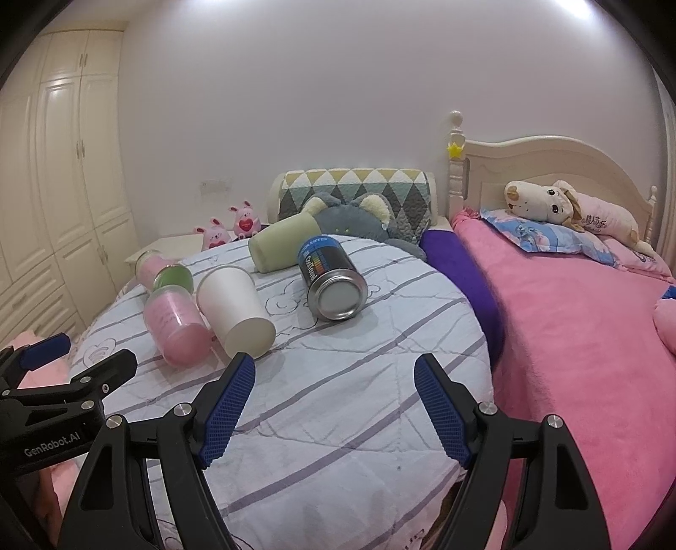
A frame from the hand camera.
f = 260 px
Input: Rotate the picture so its right edge becomes the top. Is the green cup located at 283,245 now below or above the green lid?
Output: above
Input: Between the green lid and the image centre, which has the larger pixel x-coordinate, the centre or the object?
Output: the centre
Input: A shout from the camera bounces off each object. Which of the green cup located at 283,245 or the white paper cup located at 234,306 sends its echo back quicker?
Output: the white paper cup
Input: For the quickest grab of the pink jar, should the gripper parked at the left or right edge of the picture be used?
Output: left
Input: If something struck the pink jar on its right as seen in the photo, would the pink jar move toward the edge or the middle of the frame?
Output: the edge
Input: Moving straight from the camera at a steady speed, which of the white paper cup located at 234,306 or the green cup located at 283,245 would be reached sooner?
Output: the white paper cup
